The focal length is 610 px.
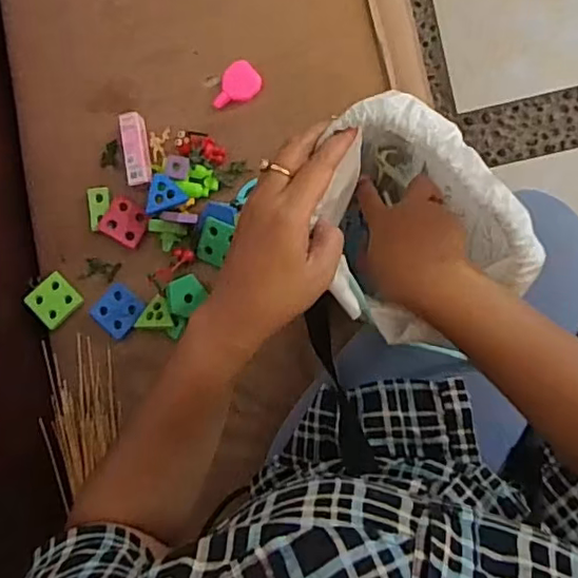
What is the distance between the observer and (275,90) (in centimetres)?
73.2

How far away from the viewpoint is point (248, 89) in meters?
0.731

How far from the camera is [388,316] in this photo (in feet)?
1.567

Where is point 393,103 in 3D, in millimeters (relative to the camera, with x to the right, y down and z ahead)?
(70, -123, 408)

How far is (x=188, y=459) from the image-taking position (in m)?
0.434

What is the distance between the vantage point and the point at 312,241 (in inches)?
16.41

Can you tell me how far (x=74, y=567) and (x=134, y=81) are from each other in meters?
0.573

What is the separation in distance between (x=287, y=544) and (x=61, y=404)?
526 mm

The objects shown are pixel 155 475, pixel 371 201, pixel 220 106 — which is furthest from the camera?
pixel 220 106

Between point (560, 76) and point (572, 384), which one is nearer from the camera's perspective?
point (572, 384)

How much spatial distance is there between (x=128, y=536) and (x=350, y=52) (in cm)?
56.4

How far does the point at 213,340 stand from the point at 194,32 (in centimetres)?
49.8

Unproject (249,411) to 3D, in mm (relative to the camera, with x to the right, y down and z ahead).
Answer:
(-46, 144, 718)

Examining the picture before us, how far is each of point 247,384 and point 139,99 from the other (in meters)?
0.367

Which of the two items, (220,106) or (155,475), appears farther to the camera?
(220,106)

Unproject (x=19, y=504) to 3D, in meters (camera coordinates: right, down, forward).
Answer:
(-0.296, 0.237, 0.673)

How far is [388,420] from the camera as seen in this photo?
56.4 cm

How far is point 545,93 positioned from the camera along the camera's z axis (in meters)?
1.019

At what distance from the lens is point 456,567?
0.292 metres

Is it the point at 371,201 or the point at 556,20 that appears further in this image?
the point at 556,20

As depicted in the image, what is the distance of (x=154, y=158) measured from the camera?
0.743m

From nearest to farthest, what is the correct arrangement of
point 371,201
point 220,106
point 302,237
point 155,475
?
1. point 302,237
2. point 155,475
3. point 371,201
4. point 220,106

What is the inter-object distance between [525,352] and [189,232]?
0.436 meters
